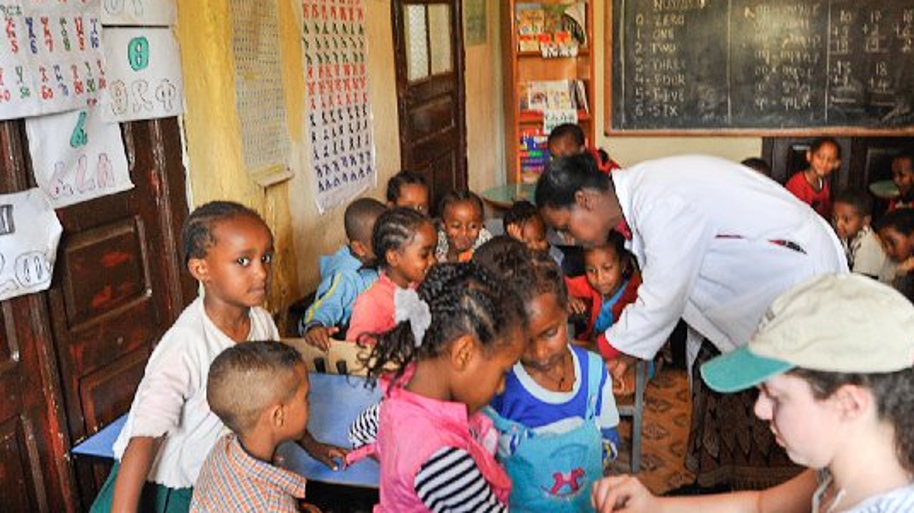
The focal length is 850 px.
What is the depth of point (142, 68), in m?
2.368
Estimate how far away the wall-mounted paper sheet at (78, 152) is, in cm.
216.0
